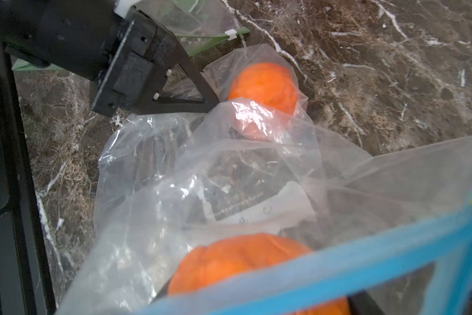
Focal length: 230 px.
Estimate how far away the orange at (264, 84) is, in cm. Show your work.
True size: about 6.4 cm
Opposite edges: (236, 77), (297, 93)
Apparent size = sqrt((297 - 236)^2 + (93 - 77)^2) = 63 px
Depth = focal length * true size / apparent size = 230 * 6.4 / 63 = 23.4 cm
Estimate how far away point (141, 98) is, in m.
0.180
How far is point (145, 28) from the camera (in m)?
0.139
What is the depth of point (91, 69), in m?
0.154
